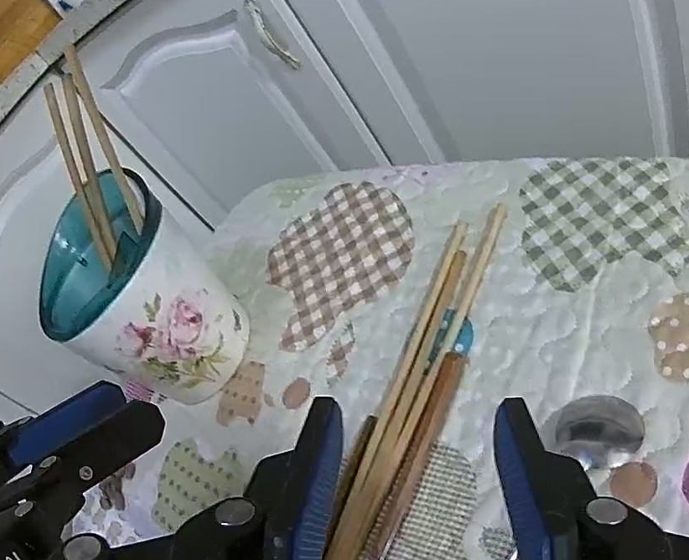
**How far back from point (625,245) is point (448,3) along the optical axis? Use centimetres. Digits only.**
19.5

**depth from camera for the cup at pixel (178,324)
Use centimetres. Digits only.**
31.3

**How far away does point (340,395) sit from the point where this was shot? Use centimetres. Digits only.**
30.0

**Let me check the distance from point (602,227) to the cup at pixel (178,324). Use centimetres. Digits only.**
26.1

**Say how far point (365,14) is from point (295,240). Use centimetres. Digits only.**
26.5

**Is point (365,14) or point (602,227) the nearer one?**
point (602,227)

**How much distance separates the camera from point (672,36)? Use centimetres. Digits only.**
37.7

**depth from camera for point (295,240)
Use centimetres. Digits only.**
41.1

